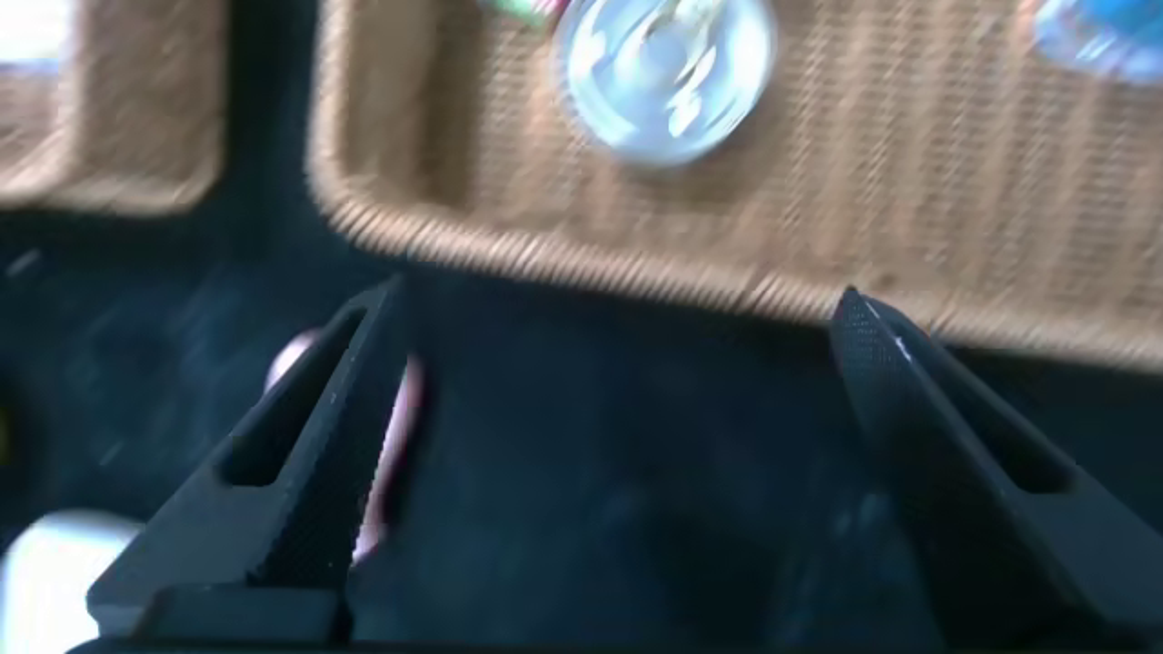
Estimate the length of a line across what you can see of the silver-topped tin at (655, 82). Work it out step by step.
Physical span ≈ 6.5 cm
Edge pixels: (560, 82), (767, 82)
Span in the image = 767 - 560 = 207 px
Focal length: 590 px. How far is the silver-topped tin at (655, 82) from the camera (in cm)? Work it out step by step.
Depth = focal length * physical span / span in the image = 590 * 6.5 / 207 = 18.5 cm
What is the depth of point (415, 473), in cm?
25.7
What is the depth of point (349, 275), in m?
0.249
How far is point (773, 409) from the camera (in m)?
0.241
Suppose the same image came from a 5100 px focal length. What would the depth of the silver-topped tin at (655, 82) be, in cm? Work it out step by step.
Depth = focal length * physical span / span in the image = 5100 * 6.5 / 207 = 160.1 cm
